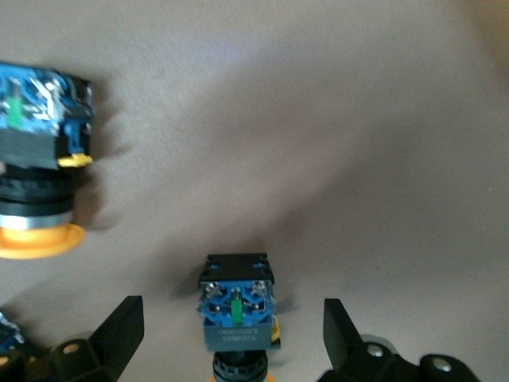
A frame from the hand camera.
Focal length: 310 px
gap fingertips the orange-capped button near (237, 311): 0.8 inches
